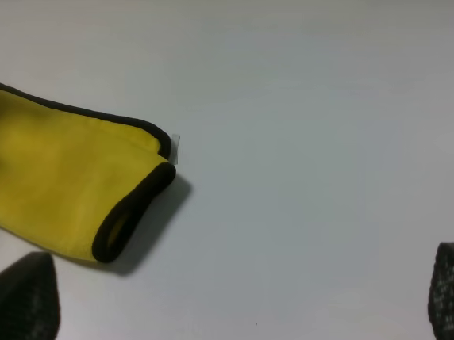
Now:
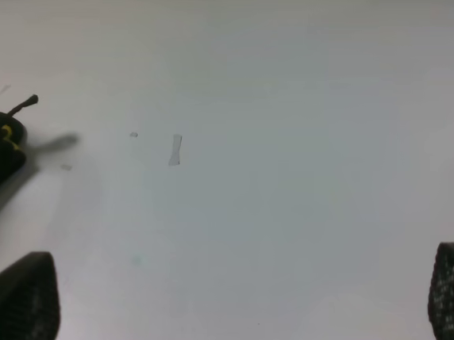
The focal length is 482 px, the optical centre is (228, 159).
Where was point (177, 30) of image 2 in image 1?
[175, 30]
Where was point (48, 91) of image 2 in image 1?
[46, 91]
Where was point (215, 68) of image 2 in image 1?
[213, 68]
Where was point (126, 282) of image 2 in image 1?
[125, 283]
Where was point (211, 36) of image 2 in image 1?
[209, 36]
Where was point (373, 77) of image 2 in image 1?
[371, 76]
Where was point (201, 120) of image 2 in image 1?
[199, 120]
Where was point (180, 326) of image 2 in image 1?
[180, 327]
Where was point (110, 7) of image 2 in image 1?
[108, 7]
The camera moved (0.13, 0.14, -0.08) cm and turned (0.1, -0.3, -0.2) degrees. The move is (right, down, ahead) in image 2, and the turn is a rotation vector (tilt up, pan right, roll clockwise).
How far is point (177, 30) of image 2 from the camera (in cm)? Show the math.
In image 1: (175, 30)
Lens distortion: small
Without the rotation = (175, 30) rotated by (-0.1, 0.3, 0.2) degrees = (178, 31)
Disparity in x = 178 - 177 = 1 px, too small to triangulate
Depth by eye: about 63.7 cm
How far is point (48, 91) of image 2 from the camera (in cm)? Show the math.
In image 1: (46, 91)
Lens distortion: small
Without the rotation = (46, 91) rotated by (-0.1, 0.3, 0.2) degrees = (49, 91)
Disparity in x = 49 - 48 = 1 px, too small to triangulate
Depth by eye: about 56.6 cm
